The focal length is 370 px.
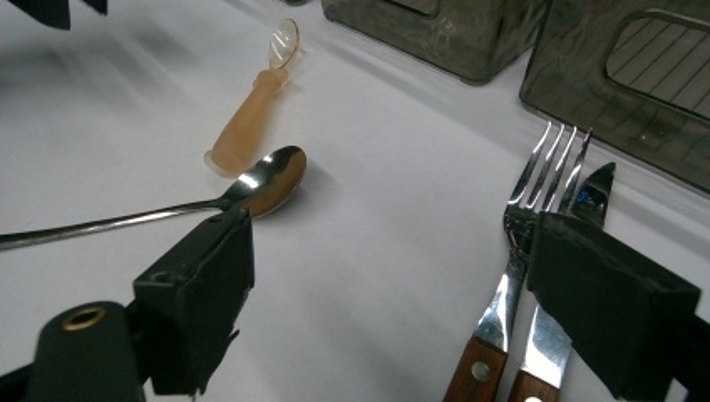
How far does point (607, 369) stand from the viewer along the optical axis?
0.068 metres

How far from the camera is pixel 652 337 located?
60 mm

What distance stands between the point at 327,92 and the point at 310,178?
0.228 feet

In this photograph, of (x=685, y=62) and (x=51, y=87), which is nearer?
(x=685, y=62)

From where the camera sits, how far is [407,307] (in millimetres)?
141

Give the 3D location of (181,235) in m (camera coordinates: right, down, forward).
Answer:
(-0.083, 0.016, 0.174)

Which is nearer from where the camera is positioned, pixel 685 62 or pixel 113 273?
pixel 113 273

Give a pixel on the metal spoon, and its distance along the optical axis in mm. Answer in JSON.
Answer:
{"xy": [265, 183], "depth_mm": 166}

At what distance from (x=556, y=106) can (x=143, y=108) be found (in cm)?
25.1

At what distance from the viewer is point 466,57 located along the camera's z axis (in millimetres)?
207

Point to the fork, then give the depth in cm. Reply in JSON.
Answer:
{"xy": [523, 243], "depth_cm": 14.9}

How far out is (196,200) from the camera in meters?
0.187

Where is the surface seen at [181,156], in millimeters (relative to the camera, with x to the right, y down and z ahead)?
(-99, -25, 208)

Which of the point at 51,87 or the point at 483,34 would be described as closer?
the point at 483,34

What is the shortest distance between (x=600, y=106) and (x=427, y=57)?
10.3cm

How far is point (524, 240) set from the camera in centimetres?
15.0

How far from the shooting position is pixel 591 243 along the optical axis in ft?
0.241

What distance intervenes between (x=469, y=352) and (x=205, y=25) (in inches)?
12.37

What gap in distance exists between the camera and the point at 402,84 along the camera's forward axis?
0.734 ft
